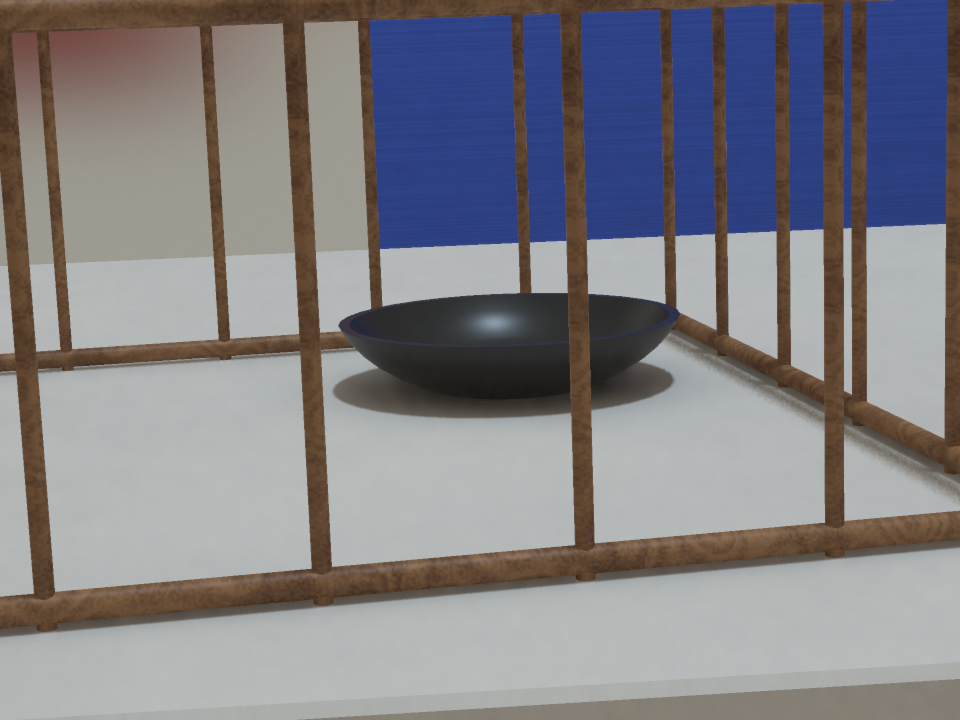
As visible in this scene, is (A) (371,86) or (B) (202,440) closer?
(B) (202,440)

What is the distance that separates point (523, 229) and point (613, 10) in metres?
0.07

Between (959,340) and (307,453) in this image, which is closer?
(307,453)

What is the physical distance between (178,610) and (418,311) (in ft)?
0.80

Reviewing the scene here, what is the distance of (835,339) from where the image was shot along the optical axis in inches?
13.76

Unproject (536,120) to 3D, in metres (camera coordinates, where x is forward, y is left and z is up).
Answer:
(1.441, -0.043, 0.181)

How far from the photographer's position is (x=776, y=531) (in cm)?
35.4

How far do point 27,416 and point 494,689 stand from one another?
94mm

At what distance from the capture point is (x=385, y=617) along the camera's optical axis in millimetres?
331

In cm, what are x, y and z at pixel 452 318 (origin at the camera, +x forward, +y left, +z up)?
(57.3, 0.8, 1.2)

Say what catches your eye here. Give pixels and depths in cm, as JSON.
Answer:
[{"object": "bowl", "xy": [504, 327], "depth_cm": 57.3}]

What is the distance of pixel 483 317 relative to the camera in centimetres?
57.5

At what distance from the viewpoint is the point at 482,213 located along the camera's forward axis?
4.756ft

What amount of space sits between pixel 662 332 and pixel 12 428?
0.17 m

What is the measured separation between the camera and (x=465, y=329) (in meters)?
0.57

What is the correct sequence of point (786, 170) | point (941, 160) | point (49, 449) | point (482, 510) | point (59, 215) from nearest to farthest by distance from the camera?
point (482, 510) → point (49, 449) → point (786, 170) → point (59, 215) → point (941, 160)

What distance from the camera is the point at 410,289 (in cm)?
73.6

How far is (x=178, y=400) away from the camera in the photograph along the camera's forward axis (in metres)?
0.53
